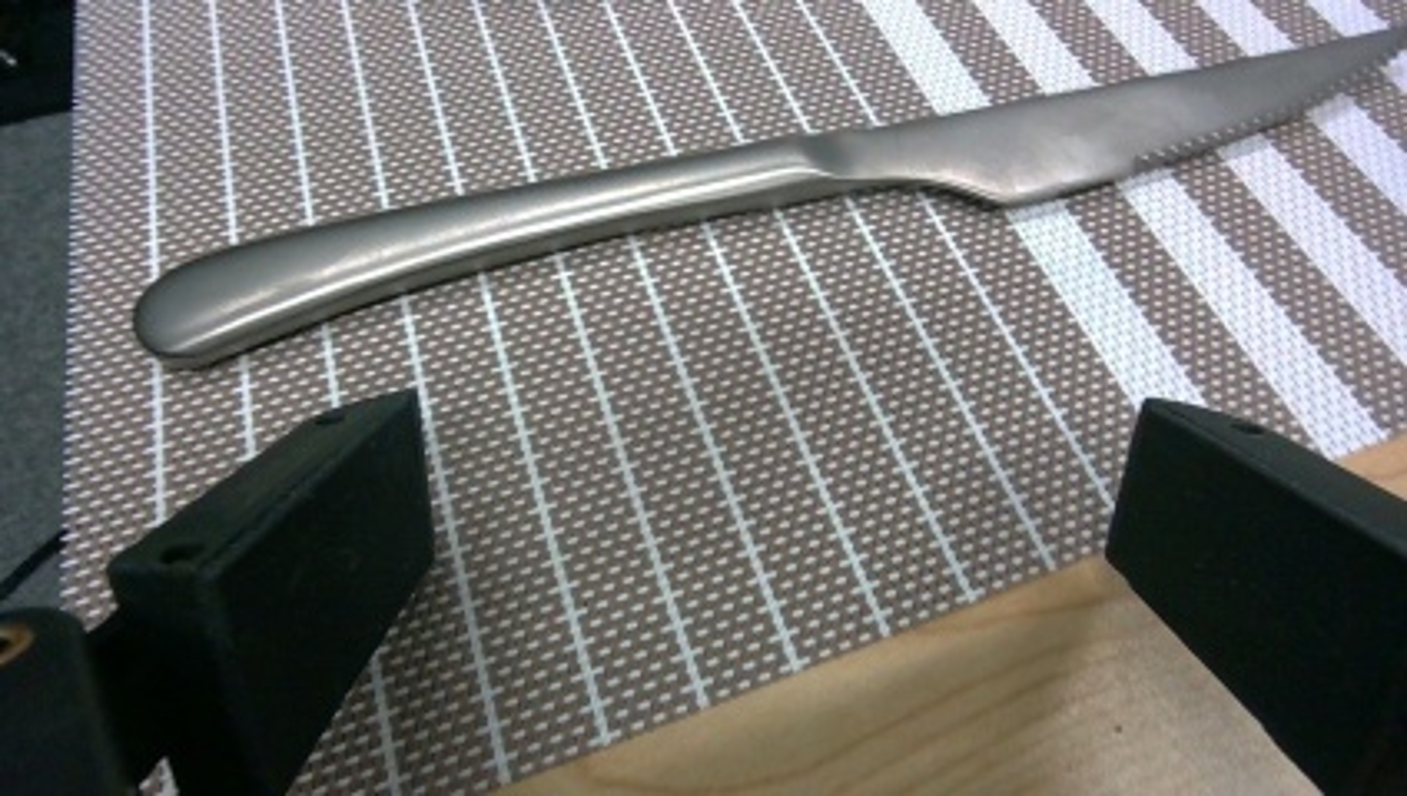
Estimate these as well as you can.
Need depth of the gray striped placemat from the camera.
10.4 cm

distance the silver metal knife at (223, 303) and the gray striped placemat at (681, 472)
7.3 cm

